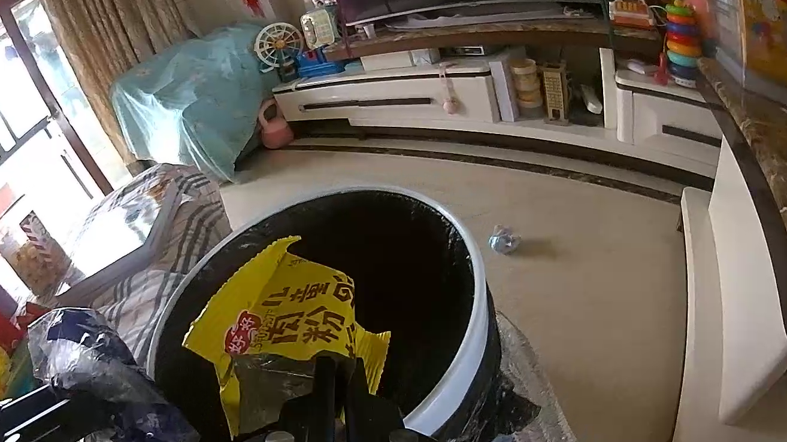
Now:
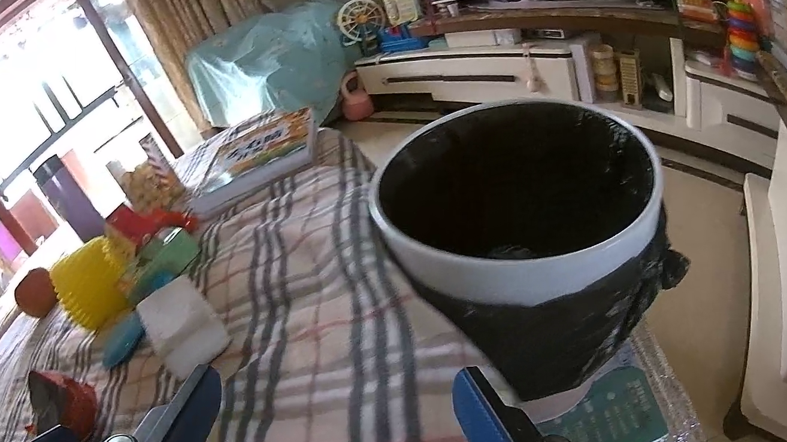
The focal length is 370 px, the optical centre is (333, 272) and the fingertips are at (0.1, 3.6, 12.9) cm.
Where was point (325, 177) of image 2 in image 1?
[151, 285]
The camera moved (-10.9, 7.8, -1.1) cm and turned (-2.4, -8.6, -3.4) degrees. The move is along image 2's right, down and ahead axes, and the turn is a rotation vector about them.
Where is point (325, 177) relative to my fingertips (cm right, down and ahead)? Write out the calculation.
Match in image 1: (151, 285)
Lens distortion: too large to triangulate
Depth by eye ≈ 33.5 cm
Right of the camera ≈ -0.8 cm
Down from the camera ≈ -8.8 cm
Offset = (right, down, depth) - fingertips = (-0.8, -8.8, 33.5) - (0.1, 3.6, 12.9) = (-0.9, -12.4, 20.6) cm
Between the fingers? no
